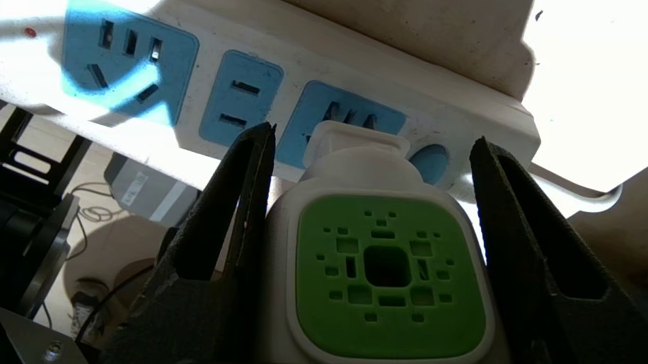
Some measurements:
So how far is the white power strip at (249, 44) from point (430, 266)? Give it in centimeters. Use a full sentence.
Going straight from the white power strip at (249, 44) to point (430, 266) covers 9.7 centimeters.
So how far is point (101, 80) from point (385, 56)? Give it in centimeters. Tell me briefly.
Going straight from point (101, 80) to point (385, 56) covers 9.9 centimeters.
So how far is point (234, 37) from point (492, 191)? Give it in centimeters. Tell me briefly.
Going straight from point (234, 37) to point (492, 191) covers 9.4 centimeters.
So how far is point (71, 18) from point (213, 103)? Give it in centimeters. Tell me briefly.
Going straight from point (71, 18) to point (213, 103) covers 5.2 centimeters.
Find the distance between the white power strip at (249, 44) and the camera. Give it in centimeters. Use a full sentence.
From where the picture was taken, the white power strip at (249, 44) is about 14.7 centimeters away.
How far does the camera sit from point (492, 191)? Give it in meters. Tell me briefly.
The distance between the lens and point (492, 191) is 0.103 meters.
